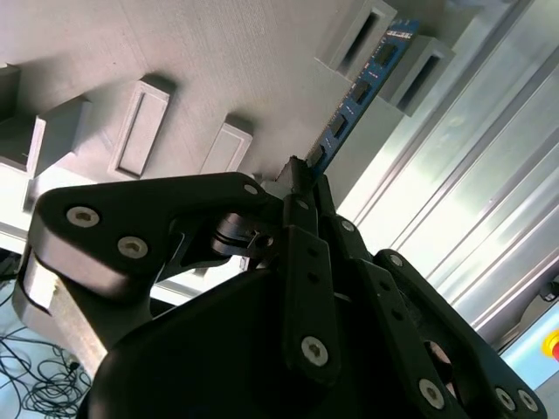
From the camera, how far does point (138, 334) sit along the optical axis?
6.2 centimetres

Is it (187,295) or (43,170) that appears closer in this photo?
(43,170)

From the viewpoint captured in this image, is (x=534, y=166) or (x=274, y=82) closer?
(x=274, y=82)

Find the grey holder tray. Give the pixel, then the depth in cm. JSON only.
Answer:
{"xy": [218, 61], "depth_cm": 17.9}

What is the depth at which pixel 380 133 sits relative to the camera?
0.206 metres

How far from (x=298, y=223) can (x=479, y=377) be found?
62 millimetres

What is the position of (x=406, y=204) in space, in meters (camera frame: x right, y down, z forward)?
(0.088, -0.001, 0.236)

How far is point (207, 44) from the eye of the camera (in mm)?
175

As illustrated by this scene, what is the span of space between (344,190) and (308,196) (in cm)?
9.7

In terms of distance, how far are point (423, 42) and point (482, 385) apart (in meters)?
0.146

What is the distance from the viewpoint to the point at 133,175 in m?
0.199

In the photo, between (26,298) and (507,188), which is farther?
(507,188)

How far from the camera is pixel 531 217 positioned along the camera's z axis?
24.7 centimetres

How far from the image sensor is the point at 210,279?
10.46 inches

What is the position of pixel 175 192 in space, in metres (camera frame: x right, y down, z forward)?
(-0.029, -0.004, 0.097)

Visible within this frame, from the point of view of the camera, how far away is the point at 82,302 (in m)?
0.069

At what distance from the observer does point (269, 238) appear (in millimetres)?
110

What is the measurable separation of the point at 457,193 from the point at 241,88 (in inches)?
6.25
